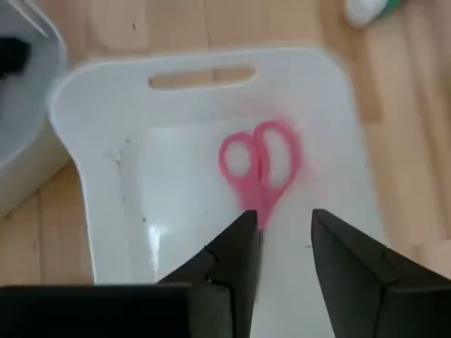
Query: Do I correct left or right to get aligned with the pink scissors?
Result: left
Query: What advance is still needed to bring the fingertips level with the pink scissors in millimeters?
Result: 92 millimetres
